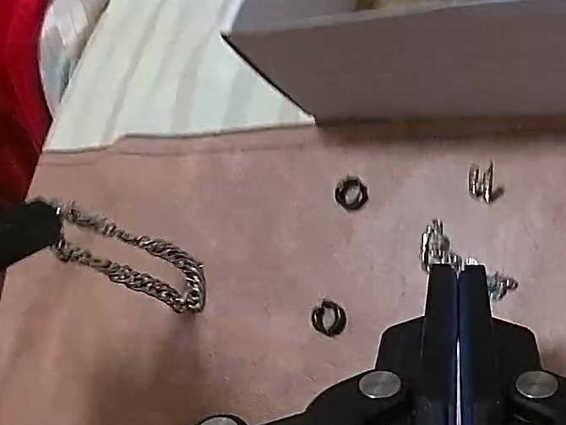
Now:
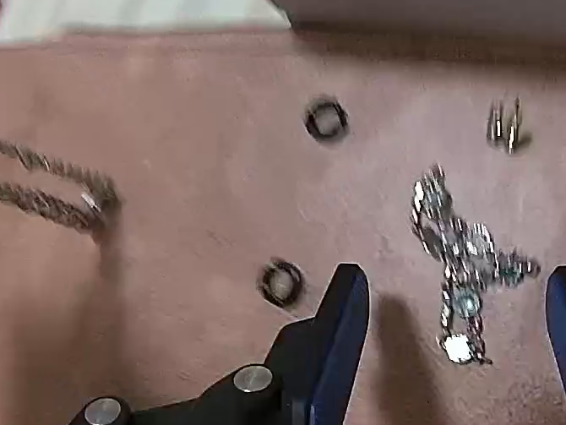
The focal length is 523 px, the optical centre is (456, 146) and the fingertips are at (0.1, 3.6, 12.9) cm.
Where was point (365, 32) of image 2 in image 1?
[373, 123]
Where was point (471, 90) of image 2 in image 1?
[457, 159]
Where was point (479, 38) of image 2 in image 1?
[458, 119]
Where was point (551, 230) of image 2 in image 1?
[524, 255]
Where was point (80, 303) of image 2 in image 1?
[157, 354]
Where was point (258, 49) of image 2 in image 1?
[292, 143]
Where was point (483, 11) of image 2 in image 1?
[456, 99]
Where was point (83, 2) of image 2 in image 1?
[136, 114]
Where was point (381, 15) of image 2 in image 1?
[383, 110]
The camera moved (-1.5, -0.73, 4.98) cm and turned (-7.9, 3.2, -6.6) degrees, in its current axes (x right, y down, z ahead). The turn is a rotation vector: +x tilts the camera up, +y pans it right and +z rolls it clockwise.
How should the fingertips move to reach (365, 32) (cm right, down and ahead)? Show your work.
Same point in image 1: (373, 123)
Lens distortion: too large to triangulate
Depth by eye ≈ 17.3 cm
Right of the camera ≈ -3.1 cm
Down from the camera ≈ -3.9 cm
Offset = (right, down, depth) - fingertips = (-3.1, -3.9, 17.3) - (0.1, 3.6, 12.9) = (-3.2, -7.5, 4.4) cm
Would the fingertips close on that exact spot? no
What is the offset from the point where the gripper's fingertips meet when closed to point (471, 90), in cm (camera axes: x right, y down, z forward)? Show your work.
Same point in image 1: (457, 159)
Lens distortion: small
Without the rotation = (457, 159) rotated by (7.9, -3.2, 6.6) degrees = (430, 85)
Shift in x = 430 - 471 = -41 px
Pixels from centre = 430 - 456 = -26 px
Depth = (focal length · move right - pixels from centre · move ahead) / shift = (523 · (-1.5) - (-26) · 4.98) / (-41) = (-784.5 - (-129.48)) / (-41) = -655.02 / (-41) = 16.0 cm
Right of the camera = (x - centre x) · depth / focal length = (471 - 456) · 16.0 / 523 = 0.5 cm
Down from the camera = (y - centre y) · depth / focal length = (90 - 146) · 16.0 / 523 = -1.7 cm
Offset = (right, down, depth) - fingertips = (0.5, -1.7, 16.0) - (0.1, 3.6, 12.9) = (0.4, -5.3, 3.1) cm
Would the fingertips close on that exact spot? no
